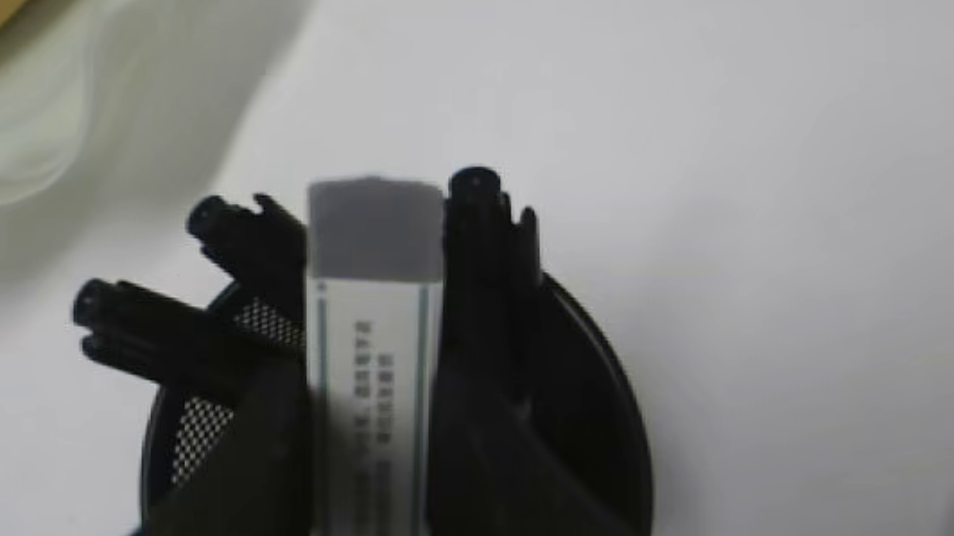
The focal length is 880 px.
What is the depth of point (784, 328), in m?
0.205
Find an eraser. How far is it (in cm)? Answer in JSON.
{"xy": [375, 400], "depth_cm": 10.6}
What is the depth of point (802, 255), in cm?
20.7
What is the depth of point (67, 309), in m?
0.270
